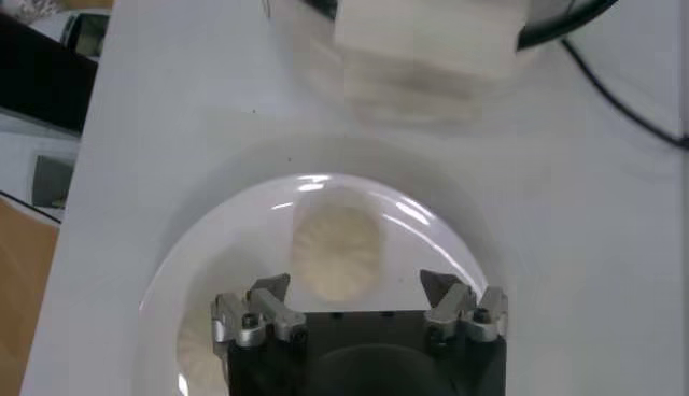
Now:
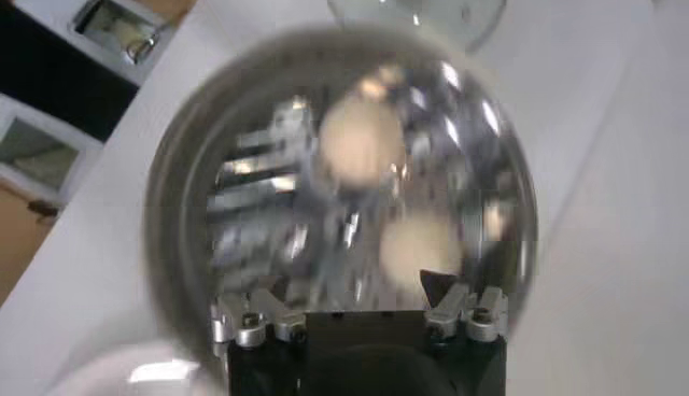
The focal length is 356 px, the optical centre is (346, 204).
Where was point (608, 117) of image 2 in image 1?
out of view
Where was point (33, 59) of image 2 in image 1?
[28, 62]
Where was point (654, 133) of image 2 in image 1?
out of view
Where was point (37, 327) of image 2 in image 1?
[108, 235]
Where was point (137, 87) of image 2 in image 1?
hidden
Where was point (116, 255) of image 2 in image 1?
[169, 121]
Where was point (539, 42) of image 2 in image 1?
out of view
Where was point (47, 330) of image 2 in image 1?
[121, 235]
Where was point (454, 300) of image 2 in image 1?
on the gripper
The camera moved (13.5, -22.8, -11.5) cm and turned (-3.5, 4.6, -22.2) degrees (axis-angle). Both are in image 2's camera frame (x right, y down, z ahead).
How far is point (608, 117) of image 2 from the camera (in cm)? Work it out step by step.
Same point in image 1: out of view, so can't triangulate
Depth ≈ 54.3 cm
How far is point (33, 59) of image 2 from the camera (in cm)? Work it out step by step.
Same point in image 1: (28, 62)
Lens distortion: small
Corrected for the turn = (28, 62) rotated by (3.5, -4.6, 22.2) degrees = (53, -105)
Parallax in y = -105 − 59 = -164 px
Pixels from centre = -105 − 204 = -309 px
Depth = (focal length × move down − pixels from centre × move ahead) / parallax = (356 × (-22.8) − (-309) × (-11.5)) / (-164) = (-8116.8 − 3553.5) / (-164) = -11670.3 / (-164) = 71.2 cm
